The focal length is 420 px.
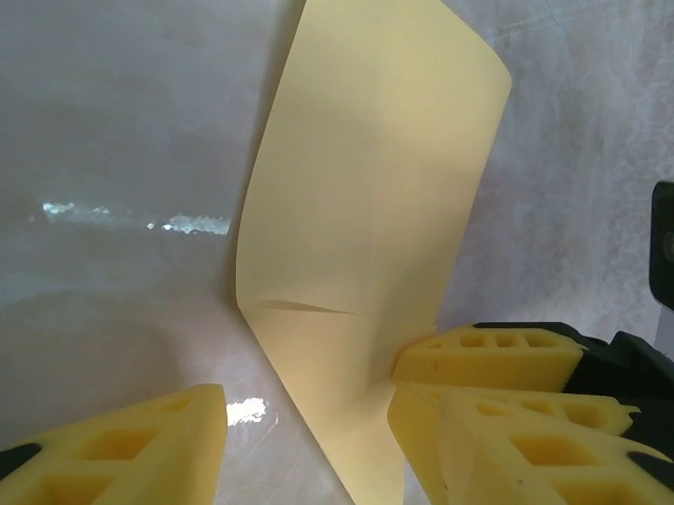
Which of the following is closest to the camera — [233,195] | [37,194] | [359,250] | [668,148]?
[37,194]

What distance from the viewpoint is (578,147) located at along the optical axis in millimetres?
251

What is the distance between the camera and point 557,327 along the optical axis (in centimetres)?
15.0

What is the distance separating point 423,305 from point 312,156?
0.262ft

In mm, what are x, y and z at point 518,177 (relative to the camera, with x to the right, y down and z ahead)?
(92, -39, 202)

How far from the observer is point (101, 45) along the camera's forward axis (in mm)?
78

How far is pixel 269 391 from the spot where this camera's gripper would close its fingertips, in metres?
0.031

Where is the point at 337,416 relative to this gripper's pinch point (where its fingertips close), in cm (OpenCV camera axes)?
(0.2, 2.0, 4.6)

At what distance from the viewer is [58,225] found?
78 millimetres

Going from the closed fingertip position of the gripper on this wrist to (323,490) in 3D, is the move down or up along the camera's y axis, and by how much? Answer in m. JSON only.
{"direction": "down", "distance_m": 0.046}

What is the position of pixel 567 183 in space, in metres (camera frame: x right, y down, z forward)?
(0.142, -0.043, 0.246)

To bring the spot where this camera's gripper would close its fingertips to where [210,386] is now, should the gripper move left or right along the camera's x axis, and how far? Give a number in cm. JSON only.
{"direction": "left", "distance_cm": 2.6}

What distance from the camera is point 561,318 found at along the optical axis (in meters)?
0.276

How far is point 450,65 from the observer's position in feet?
0.497

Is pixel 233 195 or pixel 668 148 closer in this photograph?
pixel 233 195

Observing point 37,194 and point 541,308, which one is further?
point 541,308

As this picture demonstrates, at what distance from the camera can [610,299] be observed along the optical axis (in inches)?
14.03

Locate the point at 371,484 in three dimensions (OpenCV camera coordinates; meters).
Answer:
(0.016, 0.089, 0.159)

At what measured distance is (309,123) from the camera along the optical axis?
0.113 metres

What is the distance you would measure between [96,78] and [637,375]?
0.161 metres

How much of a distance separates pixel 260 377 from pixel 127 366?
0.120ft

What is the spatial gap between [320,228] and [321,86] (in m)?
0.040

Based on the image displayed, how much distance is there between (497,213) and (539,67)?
0.075m

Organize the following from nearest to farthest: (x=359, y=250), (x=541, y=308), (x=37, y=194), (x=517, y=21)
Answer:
(x=37, y=194) → (x=359, y=250) → (x=517, y=21) → (x=541, y=308)

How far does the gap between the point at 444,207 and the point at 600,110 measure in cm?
18.4

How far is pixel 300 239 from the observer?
0.118 m
